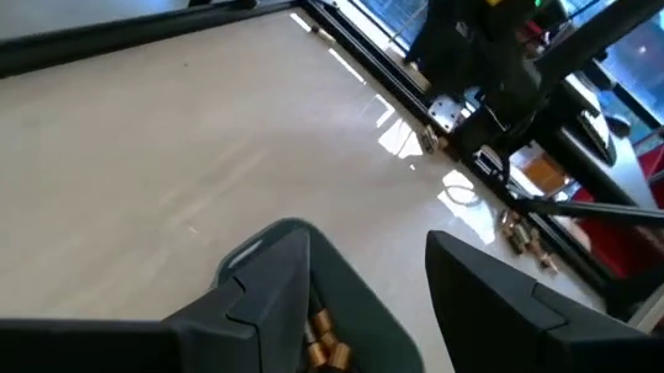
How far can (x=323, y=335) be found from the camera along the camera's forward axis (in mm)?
303

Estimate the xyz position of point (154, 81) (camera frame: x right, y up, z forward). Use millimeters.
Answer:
(-169, 100, 372)

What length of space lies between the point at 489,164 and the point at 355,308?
474 mm

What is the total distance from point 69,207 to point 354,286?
0.677 feet

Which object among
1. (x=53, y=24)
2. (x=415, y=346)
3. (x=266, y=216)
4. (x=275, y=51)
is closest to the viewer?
(x=415, y=346)

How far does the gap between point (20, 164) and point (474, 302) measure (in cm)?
30.3

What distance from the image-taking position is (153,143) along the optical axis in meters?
0.332

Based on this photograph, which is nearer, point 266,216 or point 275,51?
point 266,216

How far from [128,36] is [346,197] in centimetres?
27.1

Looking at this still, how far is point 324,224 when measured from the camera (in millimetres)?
397

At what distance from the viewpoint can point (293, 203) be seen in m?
0.388

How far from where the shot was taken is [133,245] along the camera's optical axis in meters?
0.275

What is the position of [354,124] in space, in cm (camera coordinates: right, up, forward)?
(2.9, 8.2, 53.5)

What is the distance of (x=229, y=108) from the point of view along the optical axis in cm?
41.1

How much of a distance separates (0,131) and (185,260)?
0.505 ft

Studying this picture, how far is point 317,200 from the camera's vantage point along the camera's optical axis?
411mm

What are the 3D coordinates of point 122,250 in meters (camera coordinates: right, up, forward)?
(-0.143, -0.044, 0.268)

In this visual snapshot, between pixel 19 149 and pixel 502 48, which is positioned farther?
pixel 502 48

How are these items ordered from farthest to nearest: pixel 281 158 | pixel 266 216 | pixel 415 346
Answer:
pixel 281 158 → pixel 266 216 → pixel 415 346

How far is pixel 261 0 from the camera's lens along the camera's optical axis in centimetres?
56.0

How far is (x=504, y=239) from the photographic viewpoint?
1.955ft

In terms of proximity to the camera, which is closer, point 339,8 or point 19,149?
point 19,149

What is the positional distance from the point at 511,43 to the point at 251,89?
27.2cm
